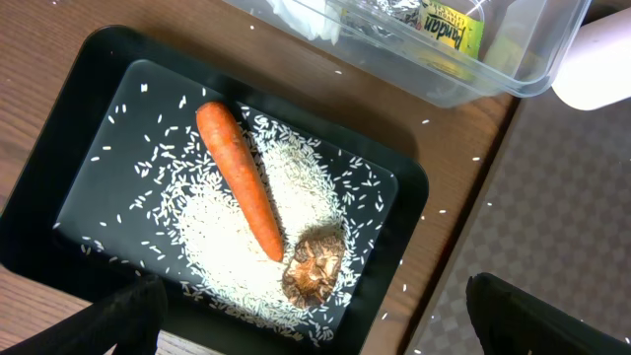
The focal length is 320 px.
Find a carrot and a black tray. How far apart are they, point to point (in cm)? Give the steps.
Carrot: pixel (220, 132), depth ~ 23.9 cm
Black tray: pixel (40, 254), depth ~ 24.2 cm
Offset in the image plane ~ 16.7 cm
Depth offset = 24.2 - 23.9 = 0.3 cm
Distance = sqrt(offset in the image plane**2 + depth offset**2) = sqrt(16.7**2 + 0.3**2) = 16.7 cm
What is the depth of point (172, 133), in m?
0.261
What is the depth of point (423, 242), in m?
0.285
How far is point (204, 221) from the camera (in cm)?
26.4
